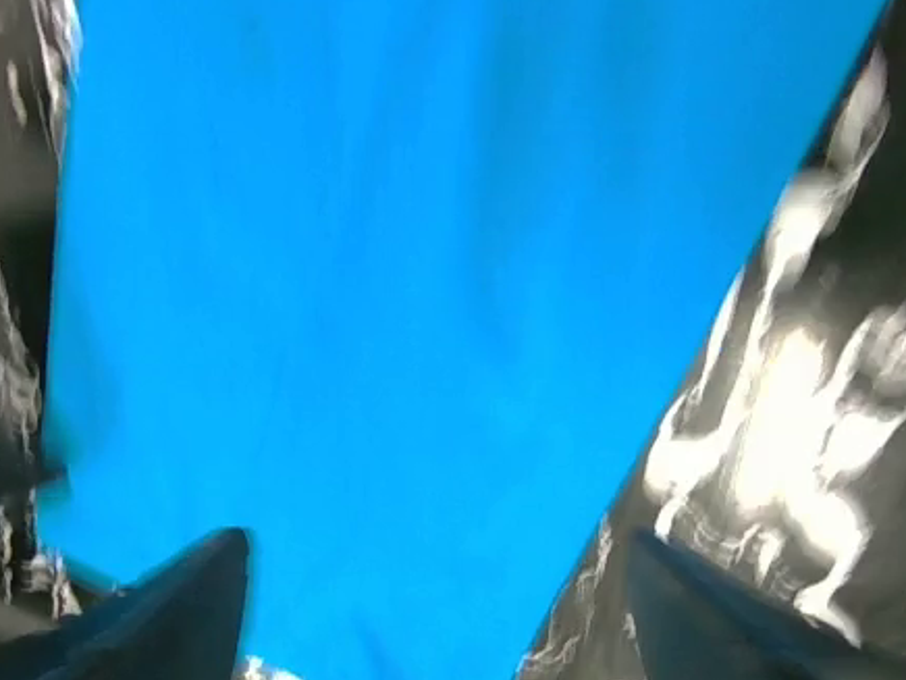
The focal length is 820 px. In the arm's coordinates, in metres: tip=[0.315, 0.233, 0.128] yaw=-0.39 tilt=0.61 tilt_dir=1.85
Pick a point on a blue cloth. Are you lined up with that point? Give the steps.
Blue cloth: pixel (420, 200)
Spot straight below the gripper: (586, 372)
Error right in the picture ≈ -0.051 m
Error up in the picture ≈ 0.047 m
Picture right, in the arm's axes = (cos(yaw), sin(yaw)) = (cos(-0.39), sin(-0.39)) = (0.925, -0.380)
Picture up, in the arm's axes = (-sin(yaw), cos(yaw)) = (0.380, 0.925)
Move = error right × picture right + error up × picture up = -0.051 × (0.925, -0.380) + 0.047 × (0.380, 0.925) = (-0.029, 0.063) m
Target = tip + move = (0.315, 0.233) + (-0.029, 0.063) = (0.286, 0.296) m
Distance to move = √((-0.029)² + 0.063²) = 0.069 m
Lined up (within 0.02 m)? 0.069 ≥ 0.02, so no
